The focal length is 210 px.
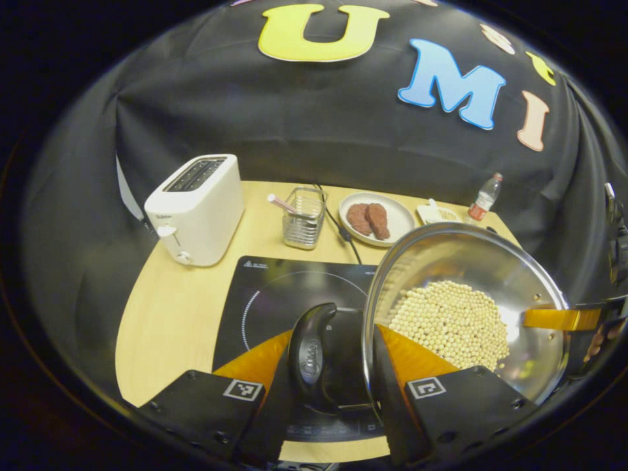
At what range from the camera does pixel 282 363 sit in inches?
3.62

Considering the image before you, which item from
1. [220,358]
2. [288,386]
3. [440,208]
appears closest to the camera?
[288,386]

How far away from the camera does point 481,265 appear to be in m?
0.20

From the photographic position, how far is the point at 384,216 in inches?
16.79

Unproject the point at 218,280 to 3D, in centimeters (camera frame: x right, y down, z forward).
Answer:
(-15.1, 7.9, 29.6)

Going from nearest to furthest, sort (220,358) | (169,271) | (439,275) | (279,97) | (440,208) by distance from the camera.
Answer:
(220,358) → (439,275) → (169,271) → (279,97) → (440,208)

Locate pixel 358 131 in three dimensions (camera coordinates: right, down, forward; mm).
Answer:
(110, -309, 471)

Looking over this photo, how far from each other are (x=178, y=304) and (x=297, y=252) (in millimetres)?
226

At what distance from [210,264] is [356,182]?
18.71 inches

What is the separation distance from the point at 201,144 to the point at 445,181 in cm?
76.1

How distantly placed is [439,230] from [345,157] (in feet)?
1.39

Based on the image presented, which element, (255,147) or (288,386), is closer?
(288,386)

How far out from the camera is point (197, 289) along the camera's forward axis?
0.912 feet

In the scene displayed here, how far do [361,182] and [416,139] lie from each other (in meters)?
0.22

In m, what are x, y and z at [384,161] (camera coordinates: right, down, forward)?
(0.197, -0.242, 0.534)

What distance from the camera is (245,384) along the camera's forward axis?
0.06 metres

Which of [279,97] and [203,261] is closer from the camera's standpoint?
[203,261]

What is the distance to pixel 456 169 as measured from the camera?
50.9cm

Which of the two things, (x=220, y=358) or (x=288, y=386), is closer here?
(x=288, y=386)

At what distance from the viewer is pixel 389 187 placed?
1.969ft

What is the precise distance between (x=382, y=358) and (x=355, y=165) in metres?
0.56

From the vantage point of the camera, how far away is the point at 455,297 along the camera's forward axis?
19.8 centimetres

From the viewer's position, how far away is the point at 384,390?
0.206 ft
